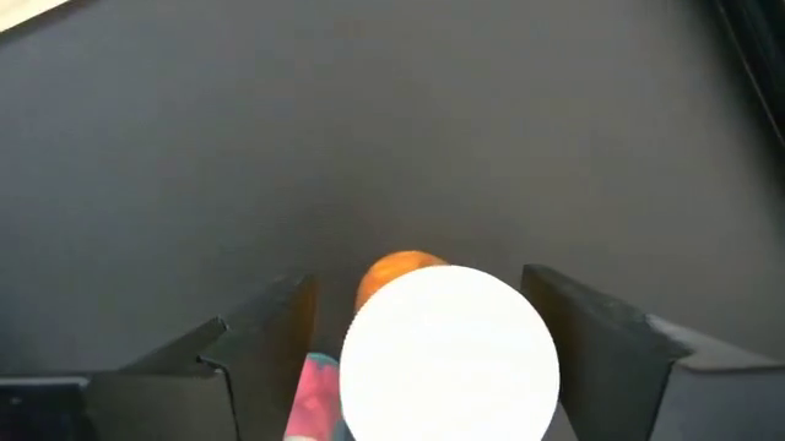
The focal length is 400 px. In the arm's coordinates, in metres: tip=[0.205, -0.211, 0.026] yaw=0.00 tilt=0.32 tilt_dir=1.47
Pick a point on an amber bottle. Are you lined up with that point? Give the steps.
Amber bottle: at (449, 353)
Where the gripper would land: (428, 286)
Offset right in the picture ≈ 0.001 m
Offset up in the picture ≈ -0.008 m
Picture right, in the arm's axes = (cos(yaw), sin(yaw)) = (cos(0.00), sin(0.00)) = (1.000, 0.000)
Picture up, in the arm's axes = (-sin(yaw), cos(yaw)) = (0.000, 1.000)
Move = offset right · picture right + offset up · picture up = 0.001 · (1.000, 0.000) + (-0.008) · (0.000, 1.000) = (0.001, -0.008) m
Target = tip + move = (0.205, -0.211) + (0.001, -0.008) = (0.206, -0.219) m
Length of the move = √(0.001² + (-0.008)²) = 0.008 m
Lined up (within 0.02 m)? 0.008 < 0.02, so yes
